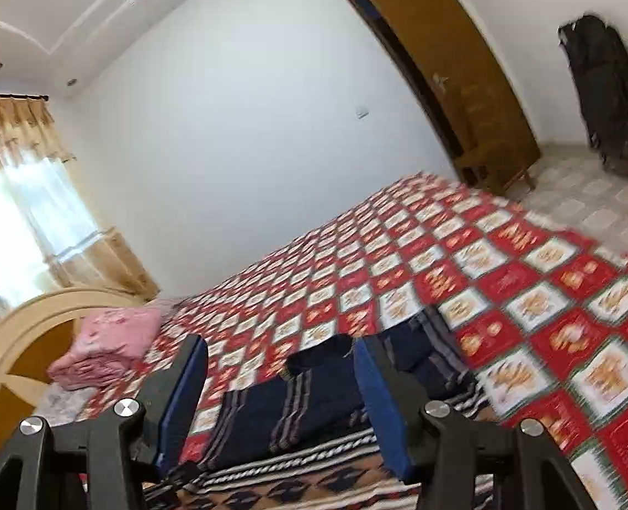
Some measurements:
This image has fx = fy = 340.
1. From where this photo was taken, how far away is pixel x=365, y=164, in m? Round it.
2.5
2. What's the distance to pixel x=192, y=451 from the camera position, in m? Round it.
0.6
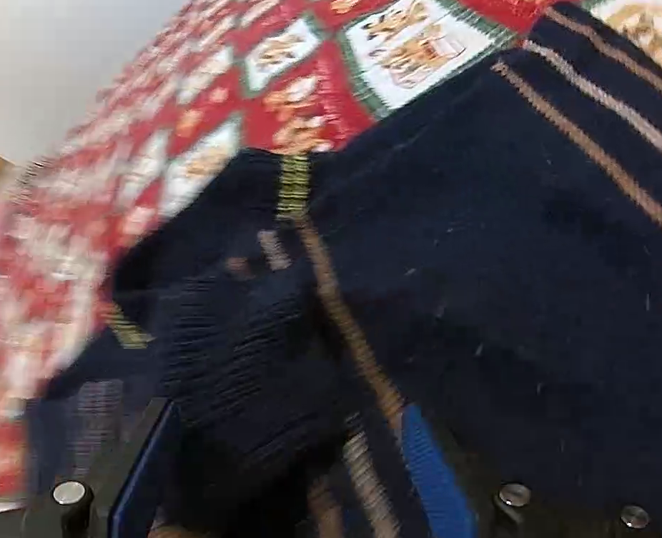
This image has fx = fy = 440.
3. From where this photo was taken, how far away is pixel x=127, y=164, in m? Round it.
0.5
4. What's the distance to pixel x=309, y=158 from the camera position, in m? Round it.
0.2
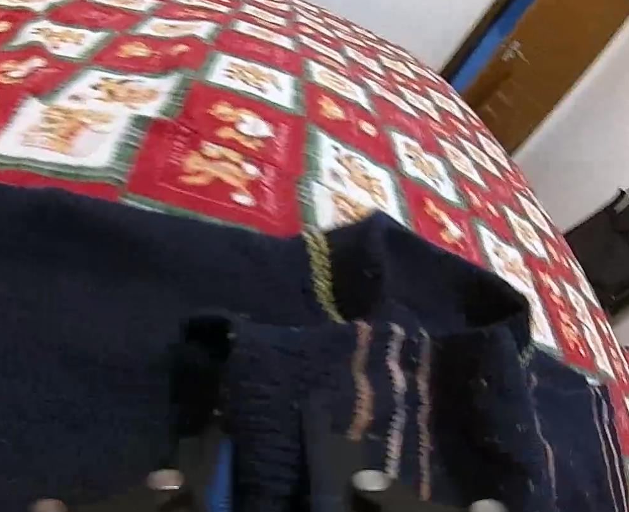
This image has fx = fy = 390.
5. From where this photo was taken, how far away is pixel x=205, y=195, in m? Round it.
0.2
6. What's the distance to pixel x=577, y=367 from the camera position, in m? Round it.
0.3
